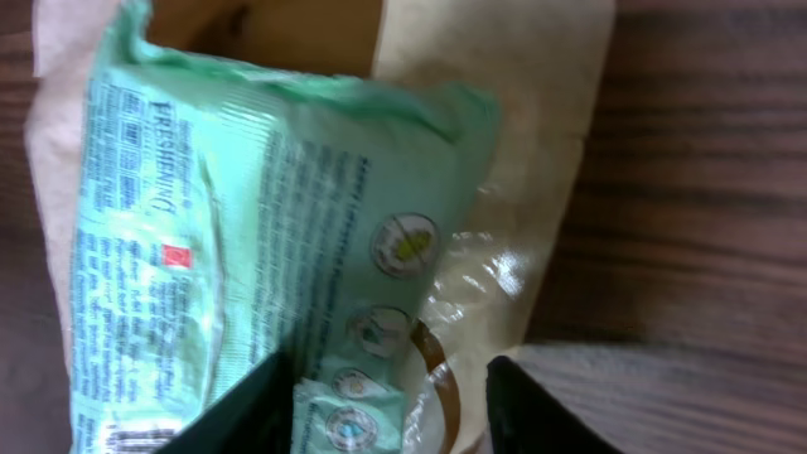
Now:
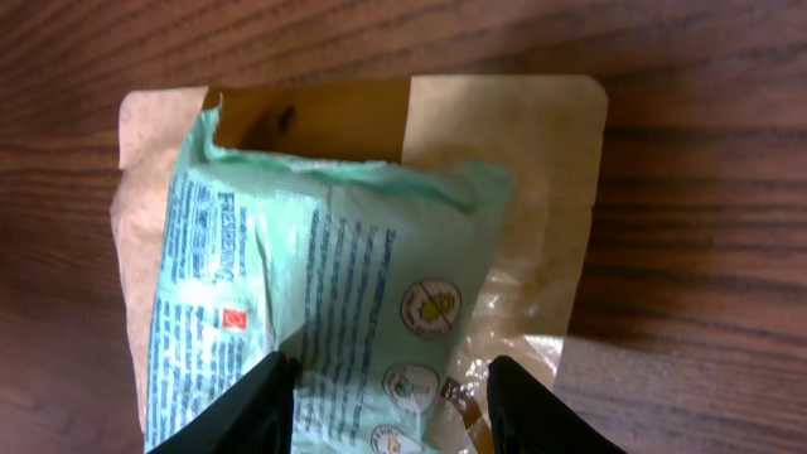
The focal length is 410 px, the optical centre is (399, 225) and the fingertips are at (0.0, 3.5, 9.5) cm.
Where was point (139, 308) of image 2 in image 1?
[60, 238]
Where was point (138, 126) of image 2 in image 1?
[58, 26]
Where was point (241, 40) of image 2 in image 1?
out of view
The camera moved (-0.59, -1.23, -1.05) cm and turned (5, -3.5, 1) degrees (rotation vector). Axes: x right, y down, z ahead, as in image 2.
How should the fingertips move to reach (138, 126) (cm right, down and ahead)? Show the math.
In image 1: (58, 26)
Lens distortion: small
With the camera's turn undone = (58, 26) rotated by (-5, 3.5, -1) degrees = (106, 82)
Parallax in y = 82 − 126 = -44 px
Pixels from centre = 82 − 225 = -143 px
Depth = (focal length × move down − pixels from centre × move ahead) / parallax = (410 × (-1.23) − (-143) × (-1.05)) / (-44) = (-504.3 − 150.15) / (-44) = -654.45 / (-44) = 14.9 cm
Right of the camera = (x − centre x) × depth / focal length = (138 − 399) × 14.9 / 410 = -9.5 cm
Down from the camera = (y − centre y) × depth / focal length = (126 − 225) × 14.9 / 410 = -3.6 cm
Offset = (right, down, depth) − fingertips = (-9.5, -3.6, 14.9) − (0.0, 3.5, 9.5) = (-9.5, -7.1, 5.4) cm
Between the fingers? no
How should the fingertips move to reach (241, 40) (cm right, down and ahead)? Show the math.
In image 1: out of view, so can't triangulate
Estimated depth ≈ 12.1 cm
Right of the camera = (x − centre x) × depth / focal length = (241 − 399) × 12.1 / 410 = -4.7 cm
Down from the camera = (y − centre y) × depth / focal length = (40 − 225) × 12.1 / 410 = -5.5 cm
Offset = (right, down, depth) − fingertips = (-4.7, -5.5, 12.1) − (0.0, 3.5, 9.5) = (-4.7, -9.0, 2.6) cm
Between the fingers? no
